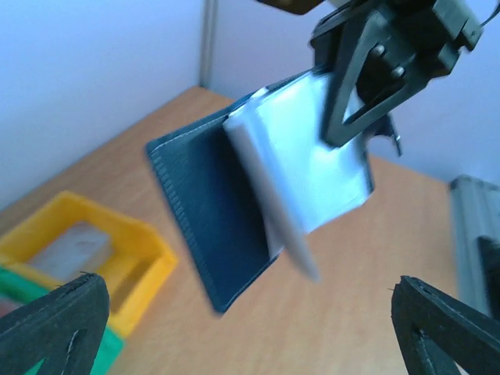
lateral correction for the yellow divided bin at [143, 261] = 15 cm left
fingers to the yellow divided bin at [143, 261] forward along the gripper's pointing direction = 27 cm
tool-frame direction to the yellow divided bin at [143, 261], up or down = down
